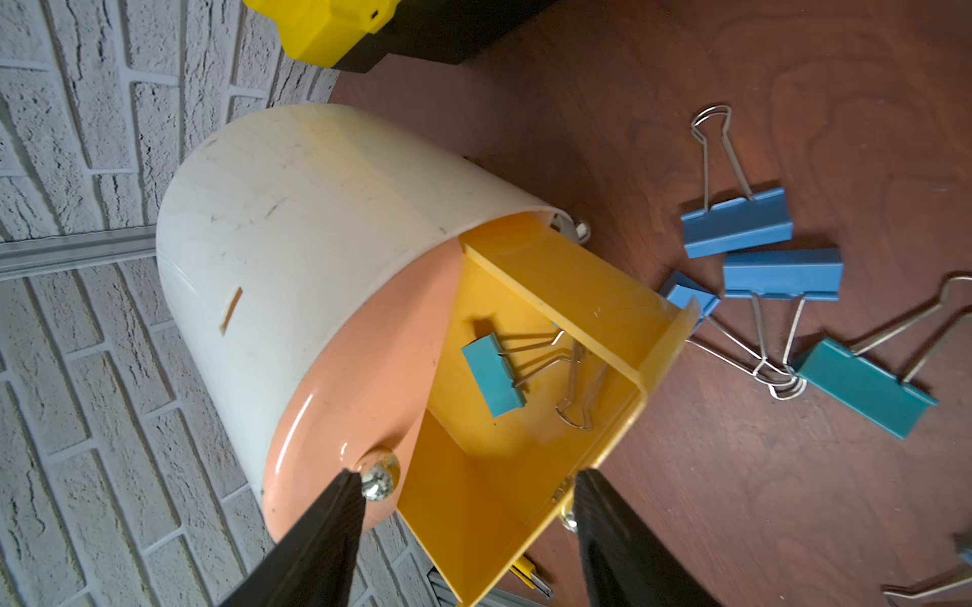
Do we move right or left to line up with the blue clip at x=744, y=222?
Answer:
right
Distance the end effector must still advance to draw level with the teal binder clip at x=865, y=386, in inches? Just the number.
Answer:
3.5
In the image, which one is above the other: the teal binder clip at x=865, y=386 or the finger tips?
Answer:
the teal binder clip at x=865, y=386
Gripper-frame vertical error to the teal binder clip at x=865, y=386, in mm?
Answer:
38 down
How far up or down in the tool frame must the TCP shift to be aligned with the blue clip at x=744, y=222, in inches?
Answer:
1.4 up
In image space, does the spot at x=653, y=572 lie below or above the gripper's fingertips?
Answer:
below
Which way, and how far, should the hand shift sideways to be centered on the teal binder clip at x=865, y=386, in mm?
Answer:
218 right
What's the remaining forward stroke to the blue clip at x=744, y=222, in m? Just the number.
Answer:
0.141
